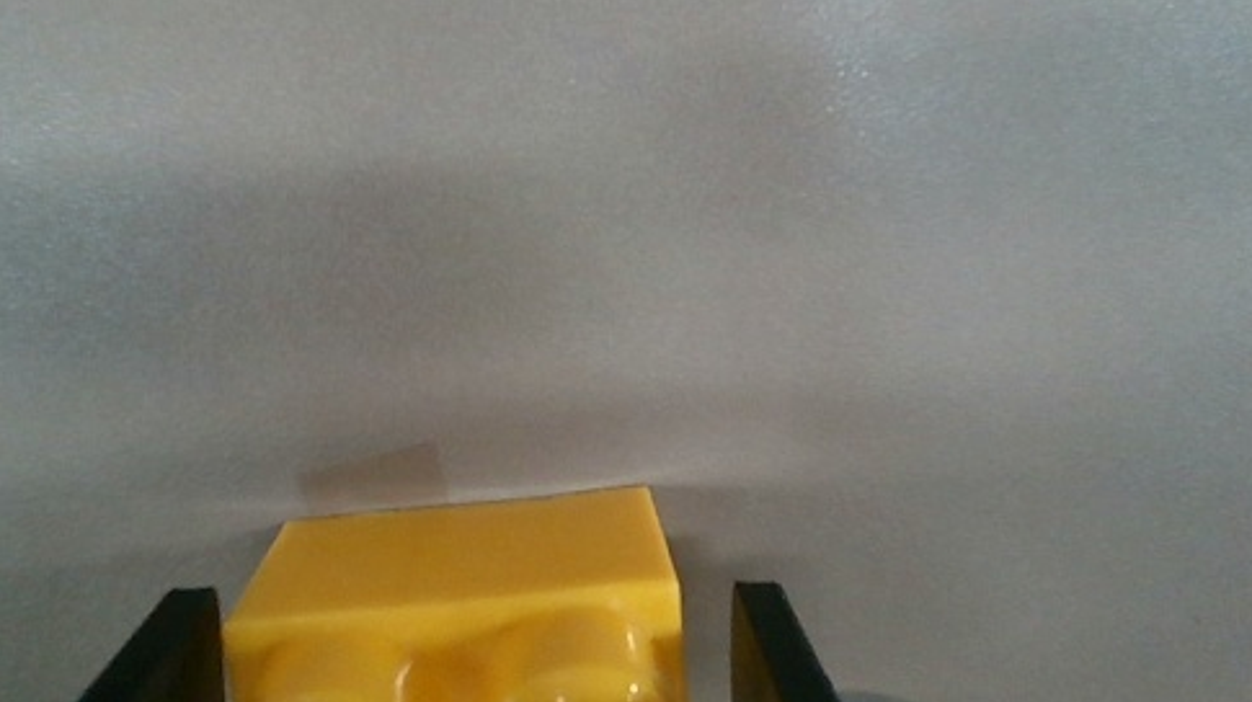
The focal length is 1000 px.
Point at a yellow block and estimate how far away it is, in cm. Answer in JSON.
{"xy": [440, 659], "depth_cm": 13.5}
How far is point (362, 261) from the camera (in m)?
0.165
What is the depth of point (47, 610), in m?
0.169
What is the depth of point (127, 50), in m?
0.161
